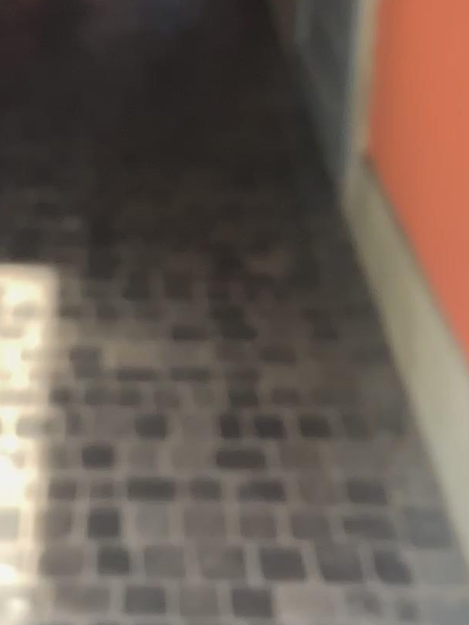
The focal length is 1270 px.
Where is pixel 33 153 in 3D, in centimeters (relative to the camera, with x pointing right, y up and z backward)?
(-61, 48, -383)

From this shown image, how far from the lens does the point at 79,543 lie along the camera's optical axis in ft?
7.43

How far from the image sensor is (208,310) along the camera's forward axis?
3.04 meters

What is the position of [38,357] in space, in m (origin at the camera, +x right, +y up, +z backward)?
(-0.43, -0.10, -2.80)

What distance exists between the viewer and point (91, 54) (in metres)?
4.71

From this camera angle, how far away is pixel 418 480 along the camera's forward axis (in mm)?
2486

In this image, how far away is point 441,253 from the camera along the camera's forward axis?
263 centimetres

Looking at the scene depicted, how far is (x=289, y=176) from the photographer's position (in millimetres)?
3785

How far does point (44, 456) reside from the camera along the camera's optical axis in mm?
2484

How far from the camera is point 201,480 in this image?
8.05 ft

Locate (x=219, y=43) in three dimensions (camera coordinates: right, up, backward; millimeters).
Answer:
(-55, 1052, -4900)

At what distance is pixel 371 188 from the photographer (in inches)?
130
